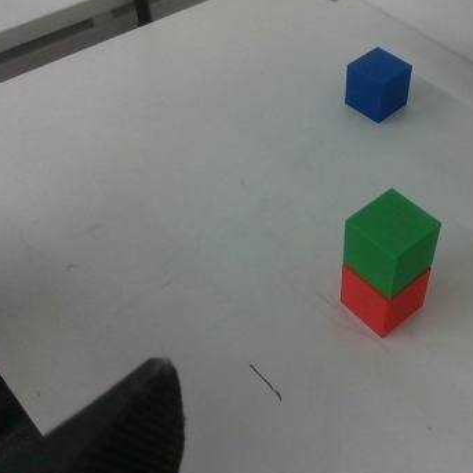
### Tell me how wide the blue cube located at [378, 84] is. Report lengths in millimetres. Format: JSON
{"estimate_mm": 80}

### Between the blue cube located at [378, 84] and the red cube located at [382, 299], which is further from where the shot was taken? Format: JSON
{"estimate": "blue cube"}

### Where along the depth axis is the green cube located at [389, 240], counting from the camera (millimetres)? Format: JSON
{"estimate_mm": 441}

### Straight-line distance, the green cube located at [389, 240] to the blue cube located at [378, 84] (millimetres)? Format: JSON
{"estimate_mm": 265}

